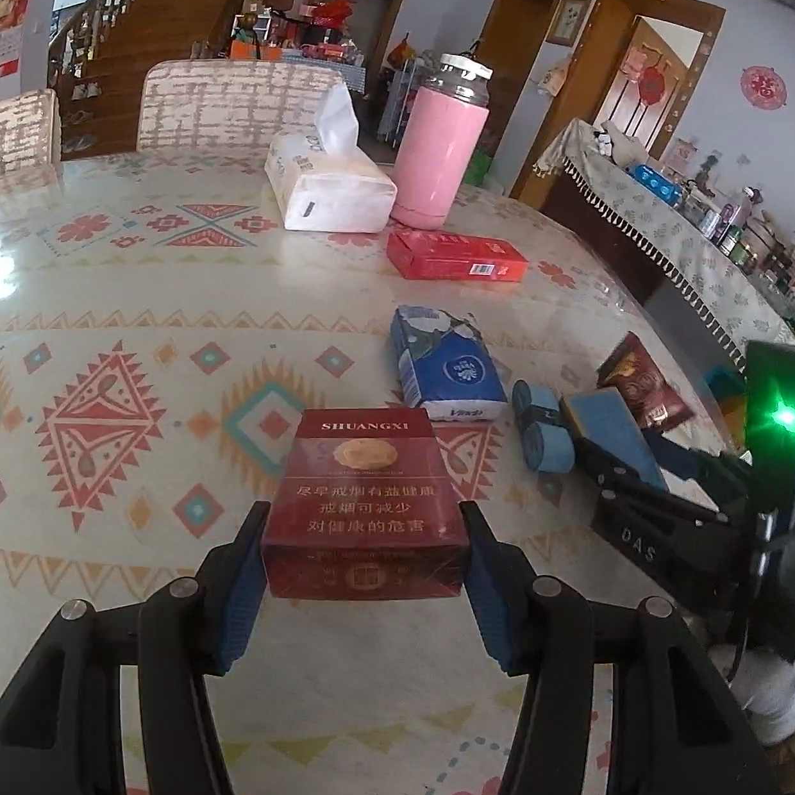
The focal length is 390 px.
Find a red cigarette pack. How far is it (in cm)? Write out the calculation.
Location: (363, 518)
Opposite edges: (271, 506), (457, 502)
Span in the image = √((457 - 271)² + (506 - 502)²) = 186 px
Physical span ≈ 5.4 cm
Depth = focal length × physical span / span in the image = 390 × 5.4 / 186 = 11.3 cm
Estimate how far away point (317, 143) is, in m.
0.30
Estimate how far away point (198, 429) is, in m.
0.18
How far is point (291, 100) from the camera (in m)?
0.60
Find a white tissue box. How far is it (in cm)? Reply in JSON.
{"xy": [338, 193], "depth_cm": 29.4}
